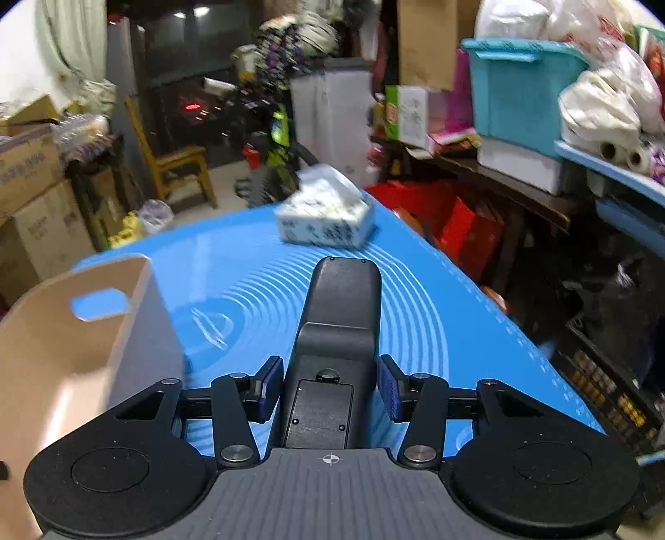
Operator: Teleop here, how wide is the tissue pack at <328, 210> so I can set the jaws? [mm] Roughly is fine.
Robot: Roughly 138 millimetres.
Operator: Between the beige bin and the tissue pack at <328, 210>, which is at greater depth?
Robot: The tissue pack.
